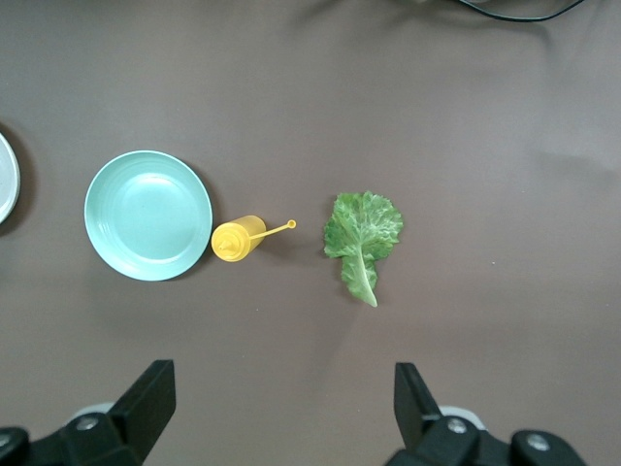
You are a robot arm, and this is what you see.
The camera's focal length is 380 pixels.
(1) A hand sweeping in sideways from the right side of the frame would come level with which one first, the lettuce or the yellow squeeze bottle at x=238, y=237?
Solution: The lettuce
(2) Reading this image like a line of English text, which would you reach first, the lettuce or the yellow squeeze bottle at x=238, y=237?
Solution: The yellow squeeze bottle
